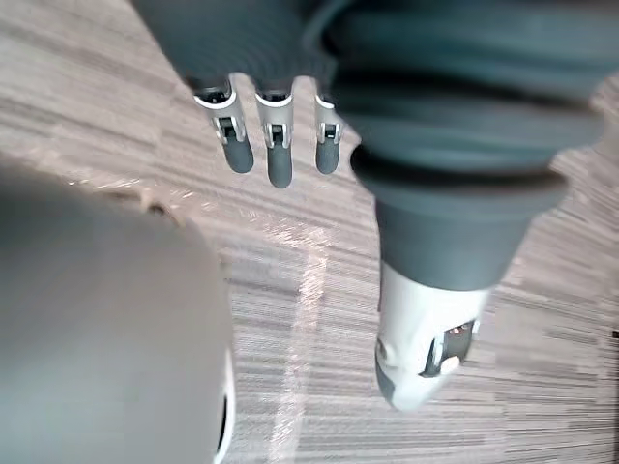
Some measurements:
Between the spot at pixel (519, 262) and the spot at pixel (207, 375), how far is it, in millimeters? ~957 millimeters.
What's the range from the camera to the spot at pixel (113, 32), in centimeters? ~46.3 centimeters.
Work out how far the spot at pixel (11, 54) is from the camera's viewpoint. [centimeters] ~40.6 centimeters.
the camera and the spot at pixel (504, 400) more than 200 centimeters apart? Nope.
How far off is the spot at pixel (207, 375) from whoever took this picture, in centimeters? ~6.8 centimeters.
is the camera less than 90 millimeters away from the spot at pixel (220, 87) Nope.
